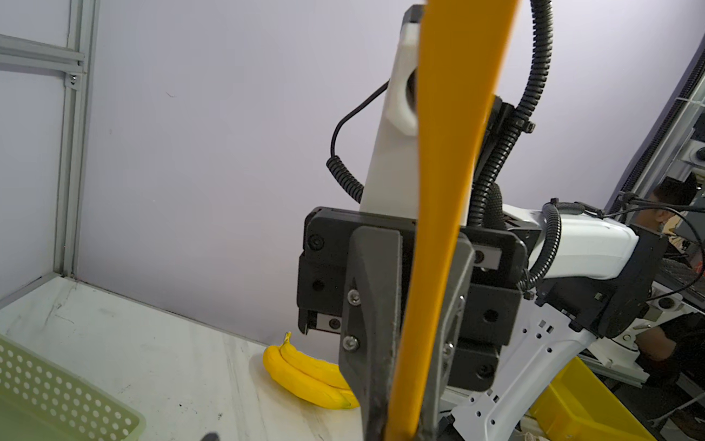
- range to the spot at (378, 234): 6.1 inches.
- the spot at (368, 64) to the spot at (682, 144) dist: 21.7 inches.
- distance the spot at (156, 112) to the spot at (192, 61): 4.4 inches.
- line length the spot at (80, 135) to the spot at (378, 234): 29.2 inches.
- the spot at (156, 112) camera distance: 26.0 inches.
